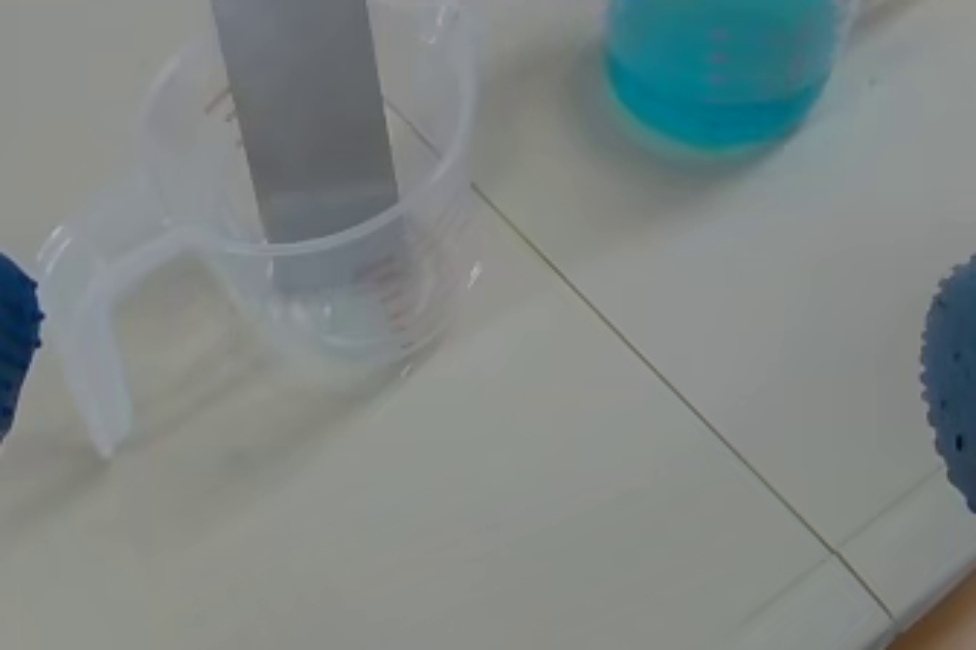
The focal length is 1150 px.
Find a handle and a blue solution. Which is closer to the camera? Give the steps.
Handle: at (97, 253), depth ~ 31.0 cm
Blue solution: at (718, 62), depth ~ 36.0 cm
Depths: 31.0 < 36.0
Answer: handle
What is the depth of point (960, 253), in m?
0.353
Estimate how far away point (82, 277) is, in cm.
31.1
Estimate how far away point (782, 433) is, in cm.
32.5
